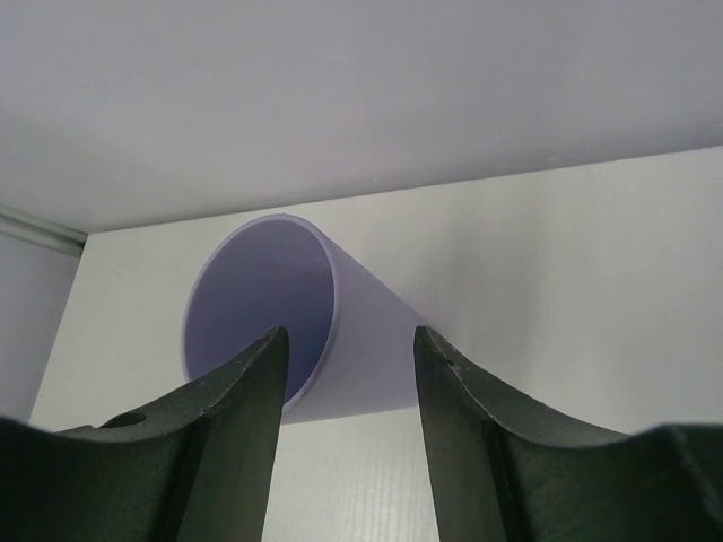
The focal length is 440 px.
Estimate the camera's range to point 43,395. (in cm) Digits only. 50.5
What's the camera depth reading for point 299,182, in cm? Digits only. 35.9
Estimate the camera's range to point 556,128. (in cm) Digits only. 24.8
